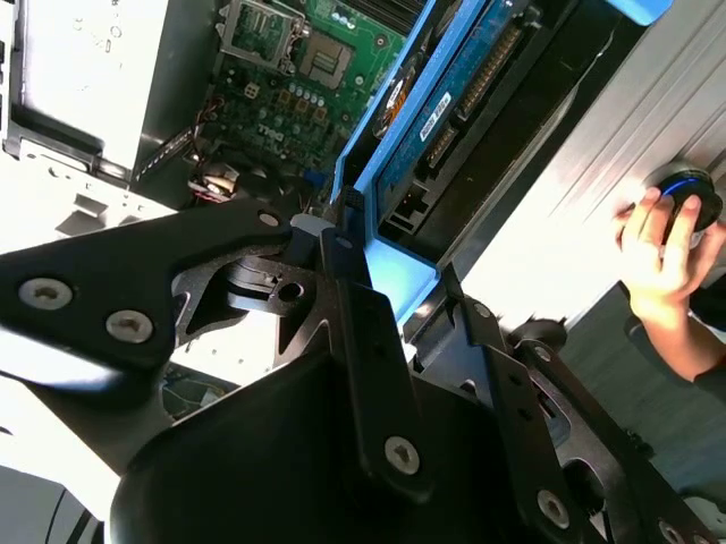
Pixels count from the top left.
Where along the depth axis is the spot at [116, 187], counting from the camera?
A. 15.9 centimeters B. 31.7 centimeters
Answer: B. 31.7 centimeters
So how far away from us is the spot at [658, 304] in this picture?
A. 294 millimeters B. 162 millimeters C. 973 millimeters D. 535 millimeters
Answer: D. 535 millimeters
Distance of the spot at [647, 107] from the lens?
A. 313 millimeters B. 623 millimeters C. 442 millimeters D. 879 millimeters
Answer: C. 442 millimeters
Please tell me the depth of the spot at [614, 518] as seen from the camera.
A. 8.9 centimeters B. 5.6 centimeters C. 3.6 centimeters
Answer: A. 8.9 centimeters
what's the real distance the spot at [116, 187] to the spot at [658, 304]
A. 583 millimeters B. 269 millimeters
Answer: A. 583 millimeters
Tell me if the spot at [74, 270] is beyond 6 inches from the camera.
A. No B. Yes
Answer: A. No
